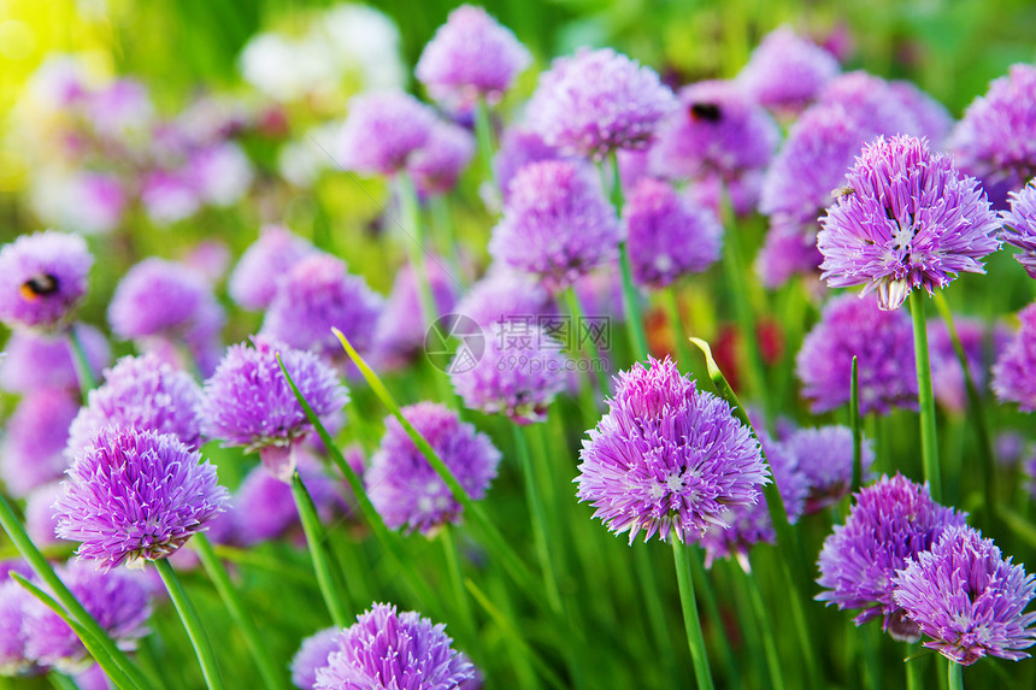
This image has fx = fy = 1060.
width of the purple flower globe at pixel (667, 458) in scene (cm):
3.1
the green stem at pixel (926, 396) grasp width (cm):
0.3
